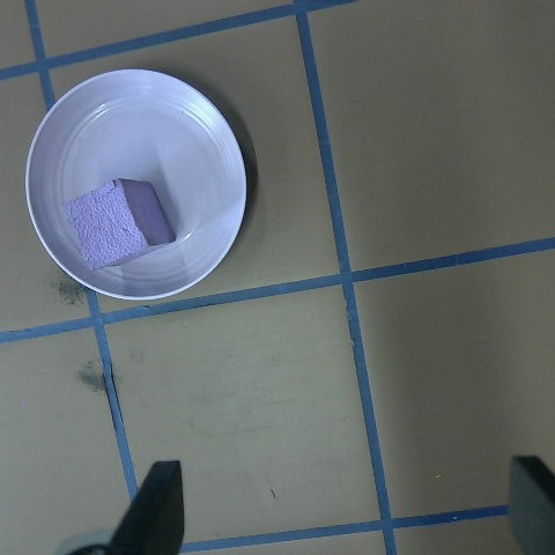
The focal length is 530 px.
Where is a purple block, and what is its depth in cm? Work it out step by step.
Location: (118, 222)
Opposite edges: (79, 238), (159, 203)
Apparent size = sqrt((159 - 79)^2 + (238 - 203)^2) = 87 px
Real size: about 7.5 cm
Depth = focal length * real size / apparent size = 530 * 7.5 / 87 = 45.7 cm
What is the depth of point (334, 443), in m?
0.50
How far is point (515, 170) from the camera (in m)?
0.46
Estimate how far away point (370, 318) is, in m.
0.49
